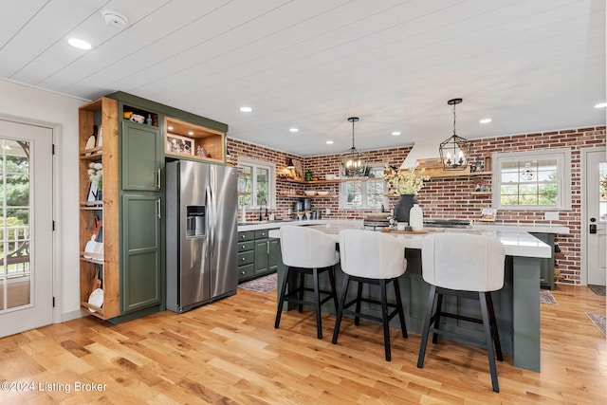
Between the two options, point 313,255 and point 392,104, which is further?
point 392,104

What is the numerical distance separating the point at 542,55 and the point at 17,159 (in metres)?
4.72

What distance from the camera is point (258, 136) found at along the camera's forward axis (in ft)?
16.7

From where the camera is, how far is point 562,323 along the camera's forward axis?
3.07 metres

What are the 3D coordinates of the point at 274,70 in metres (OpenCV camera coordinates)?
(-0.25, -1.14, 2.61)

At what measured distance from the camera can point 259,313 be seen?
3.42 metres

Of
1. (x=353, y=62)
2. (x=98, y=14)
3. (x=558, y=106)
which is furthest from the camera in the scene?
(x=558, y=106)

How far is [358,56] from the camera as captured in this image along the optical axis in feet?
7.73

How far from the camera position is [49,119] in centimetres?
310

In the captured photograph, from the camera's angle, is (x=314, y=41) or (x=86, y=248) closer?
(x=314, y=41)

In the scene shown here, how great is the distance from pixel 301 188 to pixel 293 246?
14.0ft

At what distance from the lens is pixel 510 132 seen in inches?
188

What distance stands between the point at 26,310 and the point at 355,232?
331 cm

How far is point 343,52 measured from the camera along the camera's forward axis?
2.30 meters

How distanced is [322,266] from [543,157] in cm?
433

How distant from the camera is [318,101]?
338 cm

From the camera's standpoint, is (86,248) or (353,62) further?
(86,248)

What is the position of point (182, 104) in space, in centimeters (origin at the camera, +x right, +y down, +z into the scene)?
(-142, -115, 354)

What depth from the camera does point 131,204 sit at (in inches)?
128

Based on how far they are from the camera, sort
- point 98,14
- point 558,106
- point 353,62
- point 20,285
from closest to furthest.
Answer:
point 98,14 → point 353,62 → point 20,285 → point 558,106

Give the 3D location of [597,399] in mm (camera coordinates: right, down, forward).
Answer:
(1829, 1229, 1875)

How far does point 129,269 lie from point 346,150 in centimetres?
449

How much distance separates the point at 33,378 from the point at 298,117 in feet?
11.6
